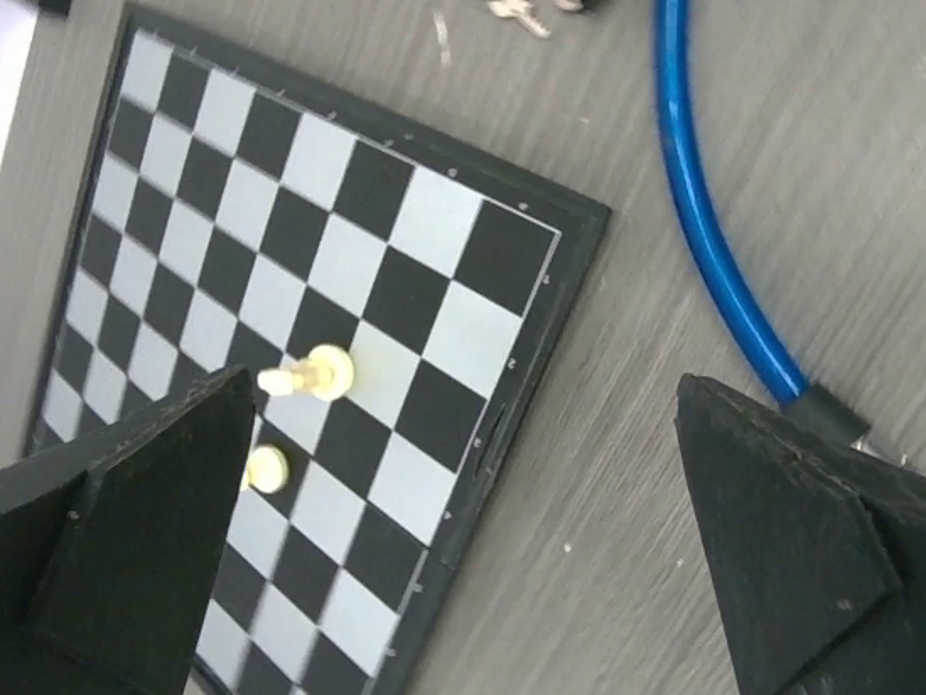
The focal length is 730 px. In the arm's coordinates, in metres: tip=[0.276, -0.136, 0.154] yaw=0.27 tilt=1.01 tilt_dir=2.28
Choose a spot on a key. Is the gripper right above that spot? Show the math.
Key: at (508, 7)
Where the gripper would land: (680, 350)
Gap right in the picture: about -0.070 m
Gap up in the picture: about 0.139 m
Picture right, in the arm's axes = (cos(yaw), sin(yaw)) = (cos(0.27), sin(0.27)) = (0.964, 0.267)
Picture up, in the arm's axes = (-sin(yaw), cos(yaw)) = (-0.267, 0.964)
Move = gap right * picture right + gap up * picture up = -0.070 * (0.964, 0.267) + 0.139 * (-0.267, 0.964) = (-0.105, 0.115) m
Target = tip + move = (0.276, -0.136) + (-0.105, 0.115) = (0.171, -0.021) m
Distance to move = sqrt((-0.105)^2 + 0.115^2) = 0.156 m
Lined up (within 0.02 m)? 0.156 >= 0.02, so no
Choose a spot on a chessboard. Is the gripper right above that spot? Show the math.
Chessboard: at (294, 223)
Where the gripper would land: (680, 350)
Gap right in the picture: about -0.173 m
Gap up in the picture: about 0.053 m
Picture right, in the arm's axes = (cos(yaw), sin(yaw)) = (cos(0.27), sin(0.27)) = (0.964, 0.267)
Picture up, in the arm's axes = (-sin(yaw), cos(yaw)) = (-0.267, 0.964)
Move = gap right * picture right + gap up * picture up = -0.173 * (0.964, 0.267) + 0.053 * (-0.267, 0.964) = (-0.181, 0.005) m
Target = tip + move = (0.276, -0.136) + (-0.181, 0.005) = (0.095, -0.131) m
Distance to move = sqrt((-0.181)^2 + 0.005^2) = 0.181 m
Lined up (within 0.02 m)? 0.181 >= 0.02, so no
